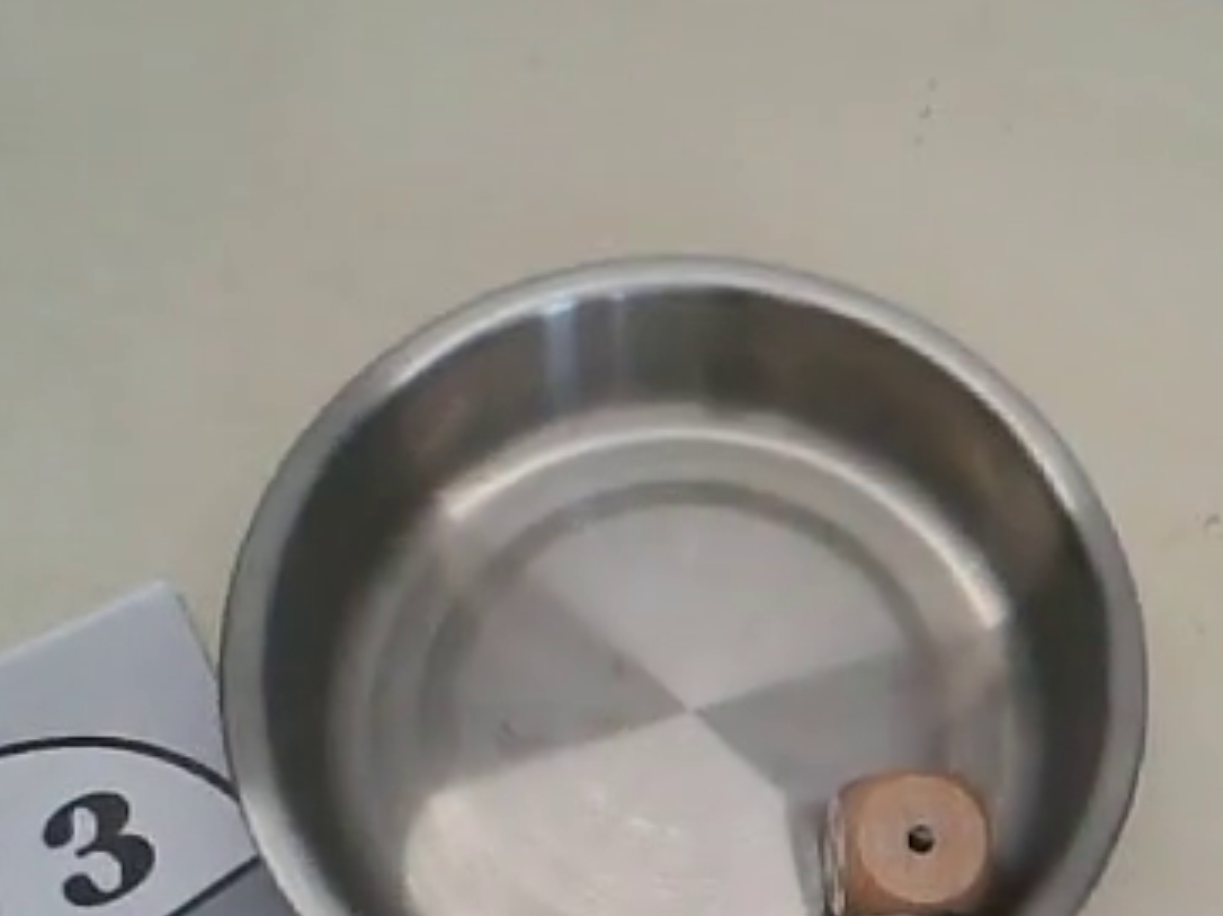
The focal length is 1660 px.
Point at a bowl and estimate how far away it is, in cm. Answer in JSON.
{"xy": [667, 549], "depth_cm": 38.0}
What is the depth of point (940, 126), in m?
0.44
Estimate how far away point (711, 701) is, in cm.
36.8
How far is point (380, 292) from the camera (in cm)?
40.3
